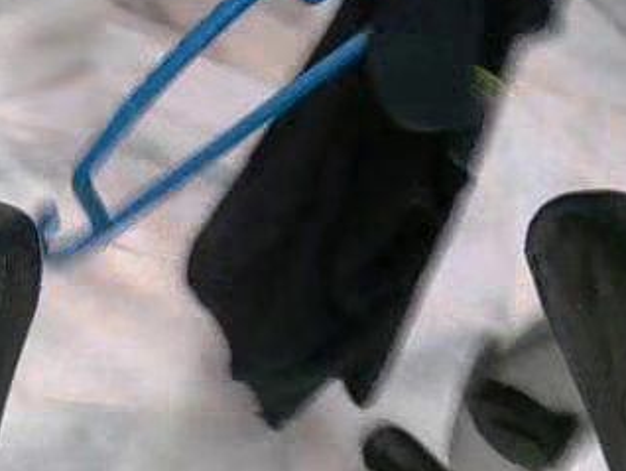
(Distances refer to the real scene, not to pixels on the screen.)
- What distance is there between the point at <148, 341> and the point at <32, 446>?
- 16.4 cm
- As seen in the photo, which lies farther from the camera: the point at <315, 470> or the point at <583, 243>?
- the point at <315, 470>
- Give me the depth of the point at <211, 424>.
- 86.3 cm
- Could you estimate how far the point at <211, 428> is from the camera?
- 86.2 cm
- What distance is there between the point at <211, 424> and the point at <315, 470>?
- 12.1 cm
